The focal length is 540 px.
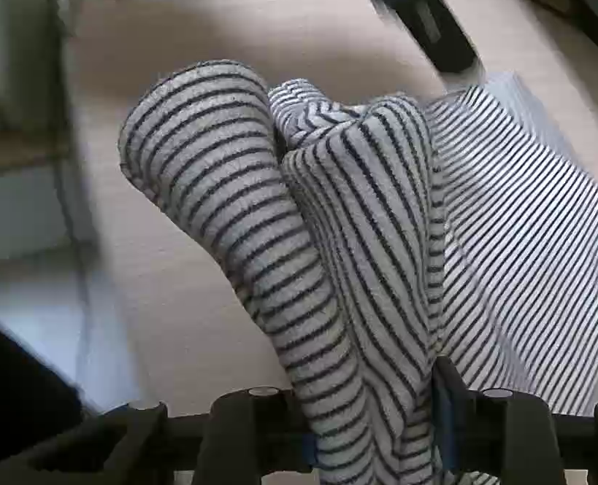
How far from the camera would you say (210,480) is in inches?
2.72

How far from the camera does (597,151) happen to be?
1.278ft

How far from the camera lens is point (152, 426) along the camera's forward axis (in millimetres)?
85

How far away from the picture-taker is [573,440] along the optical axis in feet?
0.267

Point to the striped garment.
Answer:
(358,220)

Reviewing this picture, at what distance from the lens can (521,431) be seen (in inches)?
3.10
